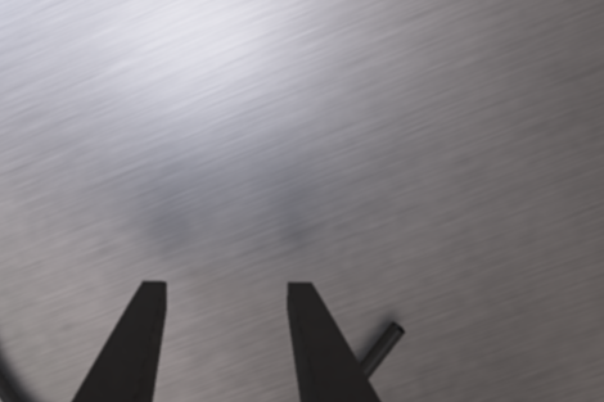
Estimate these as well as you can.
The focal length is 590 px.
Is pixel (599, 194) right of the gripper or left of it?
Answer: right
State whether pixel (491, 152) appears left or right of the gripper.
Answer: right
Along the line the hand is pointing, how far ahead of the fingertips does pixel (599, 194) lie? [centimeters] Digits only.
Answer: 1.6
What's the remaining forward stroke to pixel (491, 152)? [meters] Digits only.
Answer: 0.015
